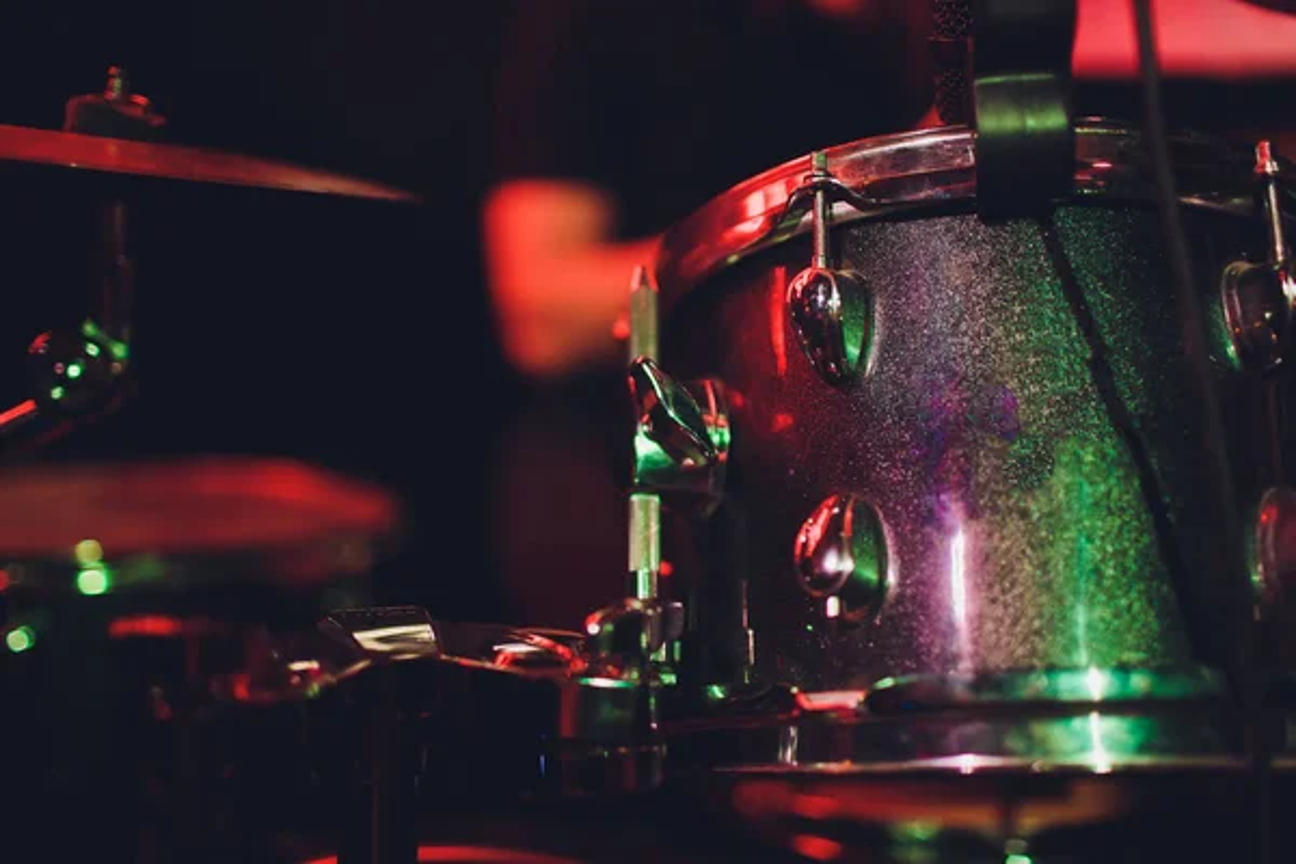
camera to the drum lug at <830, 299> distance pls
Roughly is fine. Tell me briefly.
Depth: 68 centimeters.
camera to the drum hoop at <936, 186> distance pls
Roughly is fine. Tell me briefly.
Depth: 68 centimeters.
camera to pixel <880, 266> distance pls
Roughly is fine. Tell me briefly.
Depth: 70 centimeters.
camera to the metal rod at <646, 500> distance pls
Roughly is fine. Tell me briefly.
Depth: 80 centimeters.
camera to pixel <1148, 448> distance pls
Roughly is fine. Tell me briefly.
Depth: 67 centimeters.
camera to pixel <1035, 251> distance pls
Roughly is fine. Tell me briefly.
Depth: 68 centimeters.
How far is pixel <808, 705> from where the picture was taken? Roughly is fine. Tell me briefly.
The depth is 68 centimeters.
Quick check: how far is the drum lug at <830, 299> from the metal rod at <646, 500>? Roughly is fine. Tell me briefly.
Somewhere around 16 centimeters.
